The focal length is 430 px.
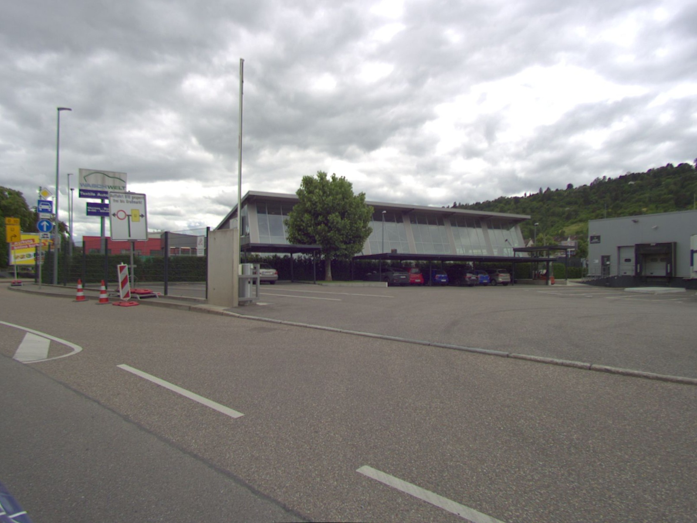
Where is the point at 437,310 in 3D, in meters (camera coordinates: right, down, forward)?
(2.46, 1.31, 12.15)

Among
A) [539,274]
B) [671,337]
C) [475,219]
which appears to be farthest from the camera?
[475,219]

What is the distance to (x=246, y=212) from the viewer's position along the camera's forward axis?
164 ft

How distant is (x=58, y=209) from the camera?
23.2 metres

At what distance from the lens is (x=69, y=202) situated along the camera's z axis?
148ft

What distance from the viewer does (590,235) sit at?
50.3 meters

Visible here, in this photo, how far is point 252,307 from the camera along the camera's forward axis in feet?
39.5

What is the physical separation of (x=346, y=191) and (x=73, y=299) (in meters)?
22.8

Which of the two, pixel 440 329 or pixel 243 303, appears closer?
pixel 440 329

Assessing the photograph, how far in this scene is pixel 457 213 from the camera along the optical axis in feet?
211

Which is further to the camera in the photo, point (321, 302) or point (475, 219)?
point (475, 219)

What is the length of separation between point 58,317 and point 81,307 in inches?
93.5

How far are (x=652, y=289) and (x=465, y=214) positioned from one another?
30013 millimetres

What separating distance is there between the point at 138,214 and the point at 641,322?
14736 mm

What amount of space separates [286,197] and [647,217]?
3771 cm

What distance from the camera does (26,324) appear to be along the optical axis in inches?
407

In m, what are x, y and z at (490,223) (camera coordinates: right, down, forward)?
(22.22, -5.72, 69.24)

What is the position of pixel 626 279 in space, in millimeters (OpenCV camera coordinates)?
(27803, 1721, 45004)

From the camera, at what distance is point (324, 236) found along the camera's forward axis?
32.9 meters

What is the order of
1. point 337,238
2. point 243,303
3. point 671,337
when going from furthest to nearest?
point 337,238 → point 243,303 → point 671,337

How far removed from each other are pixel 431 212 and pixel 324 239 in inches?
1316

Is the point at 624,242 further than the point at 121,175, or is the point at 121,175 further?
the point at 624,242

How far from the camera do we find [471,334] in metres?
8.09
